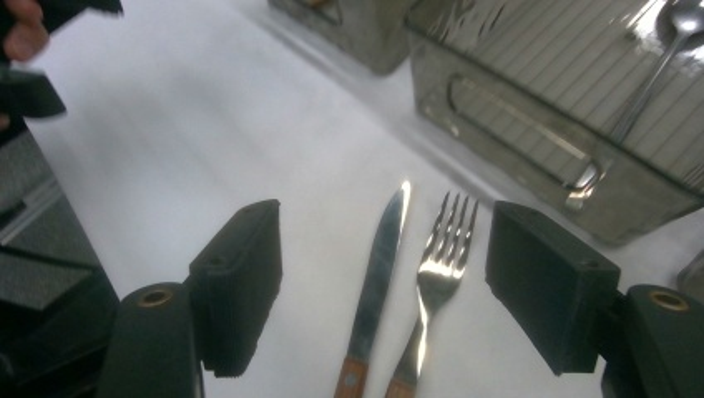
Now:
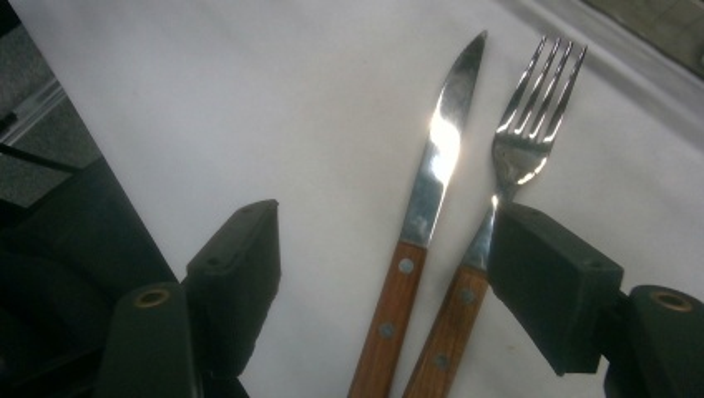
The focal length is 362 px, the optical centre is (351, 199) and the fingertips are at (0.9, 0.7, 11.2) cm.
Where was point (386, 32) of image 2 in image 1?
[335, 180]
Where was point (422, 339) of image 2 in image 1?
out of view
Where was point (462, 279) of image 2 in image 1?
[392, 391]
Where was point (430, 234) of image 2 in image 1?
[370, 350]
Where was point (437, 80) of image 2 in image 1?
[375, 219]
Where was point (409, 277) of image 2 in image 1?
[353, 390]
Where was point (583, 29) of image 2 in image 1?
[484, 177]
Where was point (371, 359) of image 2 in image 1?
out of view
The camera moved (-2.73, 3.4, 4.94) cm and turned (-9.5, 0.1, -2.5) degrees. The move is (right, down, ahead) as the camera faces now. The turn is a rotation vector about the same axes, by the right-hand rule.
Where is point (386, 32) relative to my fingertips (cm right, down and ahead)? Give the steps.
Match in image 1: (335, 180)
Lens distortion: small
With the camera's turn undone = (335, 180) rotated by (9.5, -0.1, 2.5) degrees = (336, 118)
Disparity in y = 118 − 32 = 86 px
Pixels from centre = 118 − 199 = -81 px
Depth = (focal length × move down − pixels from centre × move ahead) / disparity = (362 × 3.4 − (-81) × 4.94) / 86 = (1230.8 − (-400.14)) / 86 = 1630.94 / 86 = 19.0 cm
Right of the camera = (x − centre x) × depth / focal length = (386 − 351) × 19.0 / 362 = 1.8 cm
Down from the camera = (y − centre y) × depth / focal length = (32 − 199) × 19.0 / 362 = -8.8 cm
Offset = (right, down, depth) − fingertips = (1.8, -8.8, 19.0) − (0.9, 0.7, 11.2) = (0.9, -9.5, 7.8) cm
Between the fingers? no
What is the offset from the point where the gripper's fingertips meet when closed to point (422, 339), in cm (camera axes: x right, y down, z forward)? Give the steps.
Match in image 1: out of view, so can't triangulate
Estimated depth ≈ 15.1 cm
Right of the camera = (x − centre x) × depth / focal length = (422 − 351) × 15.1 / 362 = 3.0 cm
Down from the camera = (y − centre y) × depth / focal length = (339 − 199) × 15.1 / 362 = 5.8 cm
Offset = (right, down, depth) − fingertips = (3.0, 5.8, 15.1) − (0.9, 0.7, 11.2) = (2.1, 5.1, 3.9) cm
Between the fingers? no
